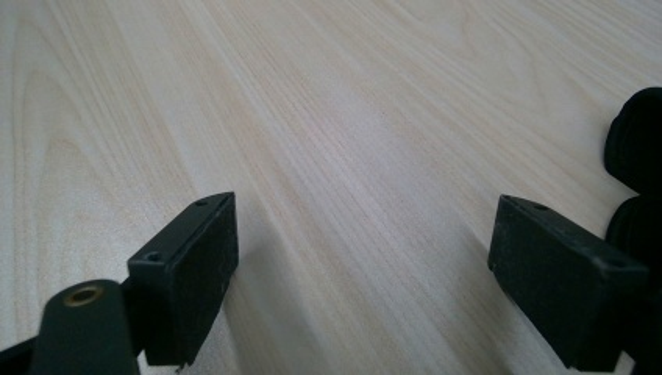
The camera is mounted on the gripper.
> Given the spot at x=213, y=267 and the spot at x=475, y=177, return the one closer to the camera.
the spot at x=213, y=267
> Depth of the spot at x=75, y=53 from the viewer?
15.1 cm
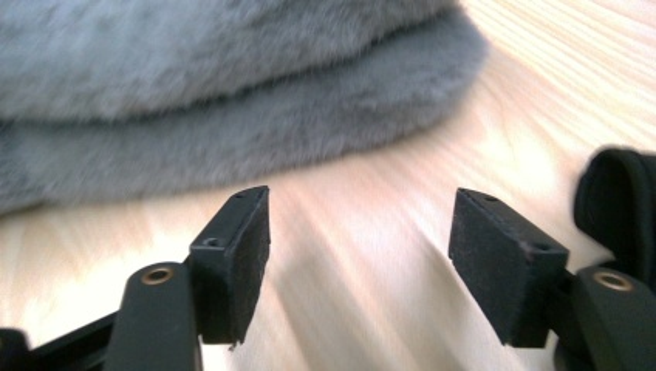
> Given the spot at x=545, y=93 and the spot at x=350, y=34, return the one closer to the camera.
the spot at x=350, y=34
> Depth of the spot at x=51, y=194 from the viewer?
12.7 cm
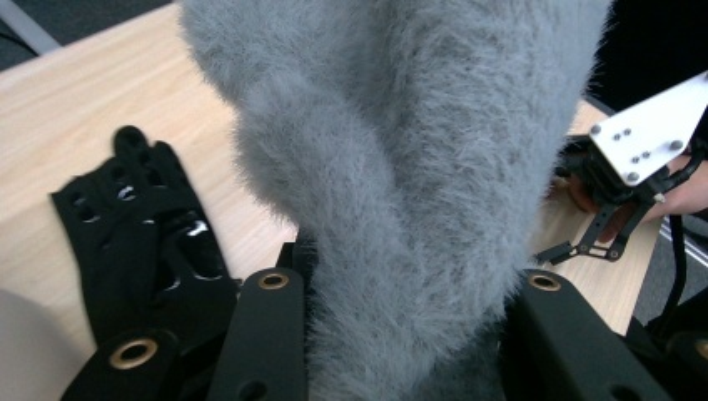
> Given the spot at x=62, y=71 and the spot at x=406, y=385, return the one closer to the camera.
the spot at x=406, y=385
> Depth of the spot at x=204, y=114 from the viewer?
36.7 cm
